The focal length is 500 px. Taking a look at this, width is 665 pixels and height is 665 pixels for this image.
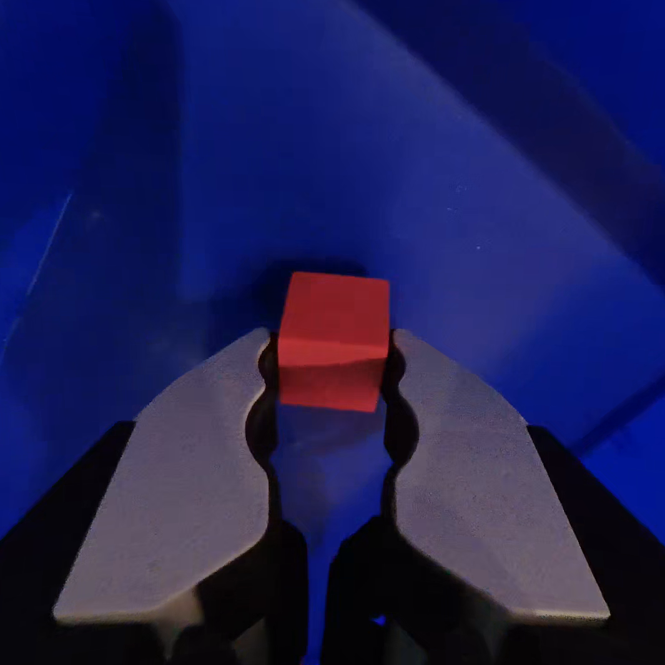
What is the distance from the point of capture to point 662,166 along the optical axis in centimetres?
12.9

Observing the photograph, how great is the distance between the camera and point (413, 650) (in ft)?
0.579

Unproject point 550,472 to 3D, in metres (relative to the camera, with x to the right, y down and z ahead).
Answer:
(0.037, 0.024, 0.083)

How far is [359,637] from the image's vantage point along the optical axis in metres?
0.210

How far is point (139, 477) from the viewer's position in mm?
80

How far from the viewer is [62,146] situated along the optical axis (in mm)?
115

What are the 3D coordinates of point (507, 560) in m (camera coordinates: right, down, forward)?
(0.024, 0.032, 0.068)

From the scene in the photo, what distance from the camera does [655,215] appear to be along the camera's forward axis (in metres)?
0.138

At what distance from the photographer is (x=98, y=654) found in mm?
56

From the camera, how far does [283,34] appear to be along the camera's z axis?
11.7 cm

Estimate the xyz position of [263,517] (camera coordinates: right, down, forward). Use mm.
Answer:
(-11, 28, 74)

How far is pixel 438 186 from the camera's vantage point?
0.134m
